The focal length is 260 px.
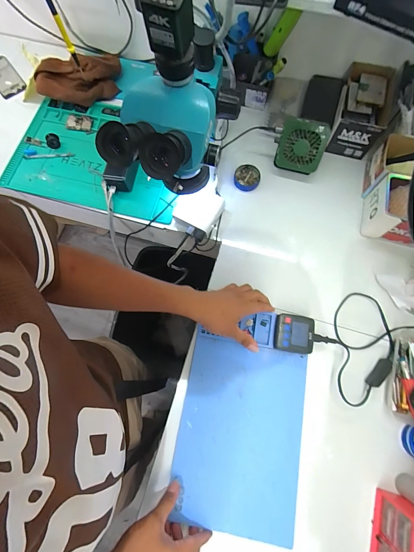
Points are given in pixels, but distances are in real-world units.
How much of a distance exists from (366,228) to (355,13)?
351 millimetres

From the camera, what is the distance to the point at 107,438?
29.8 cm

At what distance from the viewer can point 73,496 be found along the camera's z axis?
0.772ft

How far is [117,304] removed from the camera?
40.4 centimetres

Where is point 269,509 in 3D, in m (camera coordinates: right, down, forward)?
(0.107, 0.397, 0.433)

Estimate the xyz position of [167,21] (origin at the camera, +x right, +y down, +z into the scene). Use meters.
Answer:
(-0.041, -0.261, 0.269)

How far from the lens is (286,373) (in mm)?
491

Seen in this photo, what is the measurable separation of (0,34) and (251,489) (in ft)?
4.31

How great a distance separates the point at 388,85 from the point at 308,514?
2.930ft

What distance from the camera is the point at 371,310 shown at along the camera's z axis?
1.696ft

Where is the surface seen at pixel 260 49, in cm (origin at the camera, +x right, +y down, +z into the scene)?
(13.0, -55.1, 63.6)

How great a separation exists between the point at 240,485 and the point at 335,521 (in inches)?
6.68

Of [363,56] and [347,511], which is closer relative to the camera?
[347,511]

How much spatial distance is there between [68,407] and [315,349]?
0.42 meters

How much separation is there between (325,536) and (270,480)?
125mm

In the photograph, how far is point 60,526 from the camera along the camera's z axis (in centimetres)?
22.4

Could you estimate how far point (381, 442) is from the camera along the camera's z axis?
444mm

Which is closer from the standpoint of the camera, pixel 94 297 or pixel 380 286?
pixel 94 297

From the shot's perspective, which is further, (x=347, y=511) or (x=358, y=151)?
(x=358, y=151)

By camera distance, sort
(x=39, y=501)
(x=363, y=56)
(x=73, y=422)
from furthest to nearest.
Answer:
(x=363, y=56)
(x=73, y=422)
(x=39, y=501)

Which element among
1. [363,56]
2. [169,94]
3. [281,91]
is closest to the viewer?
[169,94]

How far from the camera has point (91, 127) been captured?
678 millimetres

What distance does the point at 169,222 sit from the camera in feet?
1.96
